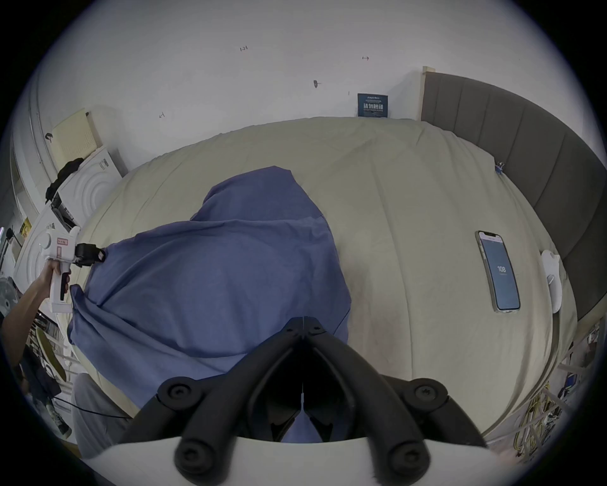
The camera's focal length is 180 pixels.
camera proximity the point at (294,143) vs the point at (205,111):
point at (294,143)
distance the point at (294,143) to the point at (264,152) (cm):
9.5
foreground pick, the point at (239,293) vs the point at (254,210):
point at (239,293)
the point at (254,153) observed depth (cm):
47.8
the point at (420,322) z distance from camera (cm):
16.1
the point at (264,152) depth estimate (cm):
47.3
